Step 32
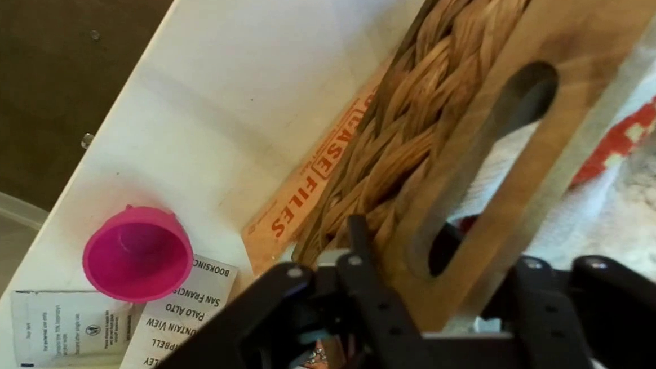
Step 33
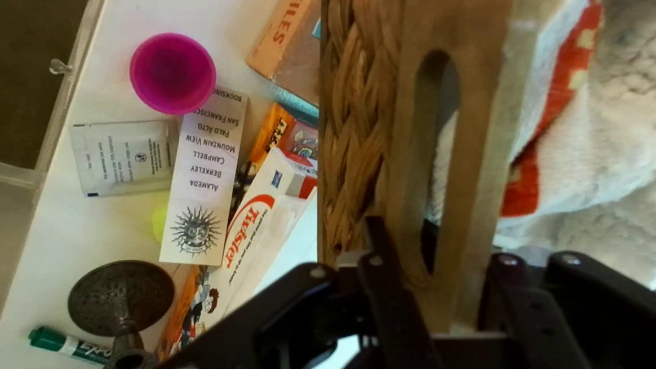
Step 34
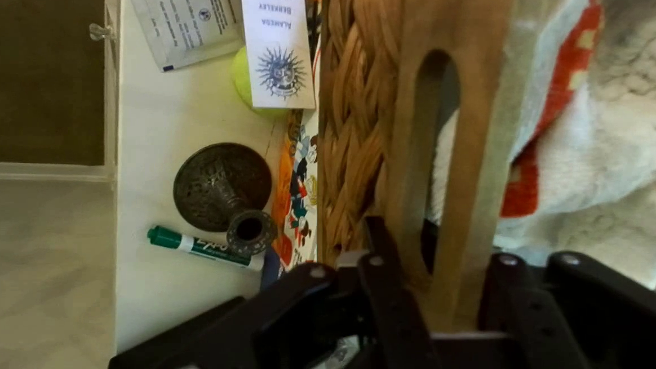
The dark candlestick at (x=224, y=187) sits 15 in from the camera.
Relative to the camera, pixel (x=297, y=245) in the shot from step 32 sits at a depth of 9 in.
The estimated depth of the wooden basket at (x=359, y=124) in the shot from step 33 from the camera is 6 in.
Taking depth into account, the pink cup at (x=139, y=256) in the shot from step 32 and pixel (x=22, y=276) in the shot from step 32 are 3 in apart.
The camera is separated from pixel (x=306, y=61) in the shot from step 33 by 13 in.
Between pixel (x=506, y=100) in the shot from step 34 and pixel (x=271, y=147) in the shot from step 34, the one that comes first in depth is pixel (x=506, y=100) in the shot from step 34.
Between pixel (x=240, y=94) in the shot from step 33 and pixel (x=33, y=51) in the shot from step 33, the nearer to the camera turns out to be pixel (x=240, y=94) in the shot from step 33.
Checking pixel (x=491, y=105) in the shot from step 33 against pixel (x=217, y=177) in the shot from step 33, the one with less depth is pixel (x=491, y=105) in the shot from step 33.
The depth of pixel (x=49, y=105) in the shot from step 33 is 49 in.
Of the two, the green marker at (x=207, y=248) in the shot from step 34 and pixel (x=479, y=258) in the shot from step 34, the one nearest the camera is pixel (x=479, y=258) in the shot from step 34.
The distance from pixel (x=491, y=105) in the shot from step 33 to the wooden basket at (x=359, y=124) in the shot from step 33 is 3 in.
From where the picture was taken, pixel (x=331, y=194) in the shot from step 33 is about 7 in away.
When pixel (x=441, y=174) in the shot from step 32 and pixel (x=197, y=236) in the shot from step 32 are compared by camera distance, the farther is pixel (x=197, y=236) in the shot from step 32.
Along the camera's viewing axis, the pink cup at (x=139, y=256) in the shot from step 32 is 11 in out.
